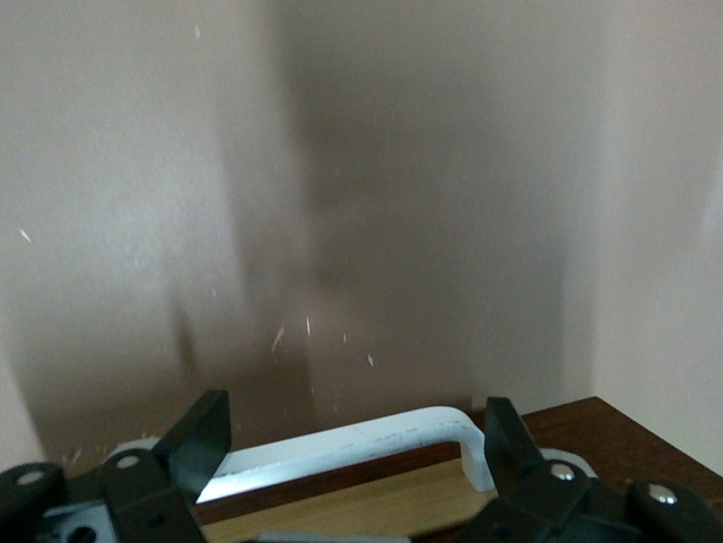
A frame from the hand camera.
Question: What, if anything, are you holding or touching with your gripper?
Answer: Possibly the white handle between the fingers, but contact isn't clear.

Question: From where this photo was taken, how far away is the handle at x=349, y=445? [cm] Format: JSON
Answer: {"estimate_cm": 15.5}

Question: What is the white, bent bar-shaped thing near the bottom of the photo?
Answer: It looks like a white pull handle.

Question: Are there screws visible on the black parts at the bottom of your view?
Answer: Yes, there are shiny round screw heads on the black parts.

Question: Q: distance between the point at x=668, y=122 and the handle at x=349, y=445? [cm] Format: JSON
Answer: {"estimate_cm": 31.8}

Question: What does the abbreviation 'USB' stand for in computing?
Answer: Universal Serial Bus

